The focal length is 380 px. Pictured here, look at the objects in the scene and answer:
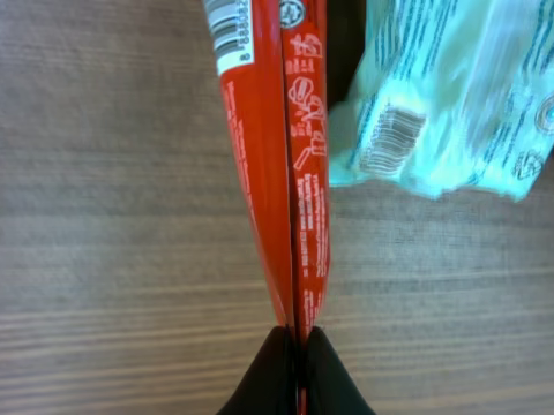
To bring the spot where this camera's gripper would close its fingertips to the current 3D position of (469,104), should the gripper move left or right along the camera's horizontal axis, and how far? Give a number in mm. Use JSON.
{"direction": "right", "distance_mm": 48}

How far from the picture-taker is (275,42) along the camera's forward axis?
0.073 m

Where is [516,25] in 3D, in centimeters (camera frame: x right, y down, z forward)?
(6.0, -4.6, 9.0)

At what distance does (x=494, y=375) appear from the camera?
0.761ft

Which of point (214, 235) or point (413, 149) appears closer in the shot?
point (413, 149)

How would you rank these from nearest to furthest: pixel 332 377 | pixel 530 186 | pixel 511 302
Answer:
pixel 332 377 < pixel 530 186 < pixel 511 302

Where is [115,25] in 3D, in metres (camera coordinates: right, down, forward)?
(-0.047, -0.054, 0.112)

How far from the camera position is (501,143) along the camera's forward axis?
107mm

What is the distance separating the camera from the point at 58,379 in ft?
0.603

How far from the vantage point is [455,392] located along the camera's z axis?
9.28 inches

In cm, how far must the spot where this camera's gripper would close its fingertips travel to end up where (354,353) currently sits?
12.2

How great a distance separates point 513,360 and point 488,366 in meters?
0.017

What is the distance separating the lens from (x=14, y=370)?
17.7 cm

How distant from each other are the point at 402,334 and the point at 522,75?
14.7cm

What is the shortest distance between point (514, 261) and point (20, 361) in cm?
24.0

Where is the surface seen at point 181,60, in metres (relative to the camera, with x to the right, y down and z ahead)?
(-0.030, -0.046, 0.119)

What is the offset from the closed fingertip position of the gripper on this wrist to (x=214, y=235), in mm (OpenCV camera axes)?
(-30, -23, 58)

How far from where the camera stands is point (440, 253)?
6.82 inches

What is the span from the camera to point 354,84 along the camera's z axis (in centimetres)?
10.9

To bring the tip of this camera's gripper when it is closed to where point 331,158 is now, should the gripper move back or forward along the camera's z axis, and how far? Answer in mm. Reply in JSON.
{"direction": "forward", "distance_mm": 27}

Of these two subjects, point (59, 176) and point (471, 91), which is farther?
point (59, 176)

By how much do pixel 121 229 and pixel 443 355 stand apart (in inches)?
7.42

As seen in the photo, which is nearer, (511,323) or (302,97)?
(302,97)

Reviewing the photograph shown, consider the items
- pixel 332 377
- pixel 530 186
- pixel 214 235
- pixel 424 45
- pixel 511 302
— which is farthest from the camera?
pixel 511 302

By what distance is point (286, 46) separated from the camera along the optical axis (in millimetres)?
74

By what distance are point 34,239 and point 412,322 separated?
0.178 m

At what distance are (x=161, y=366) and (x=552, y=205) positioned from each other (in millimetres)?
203
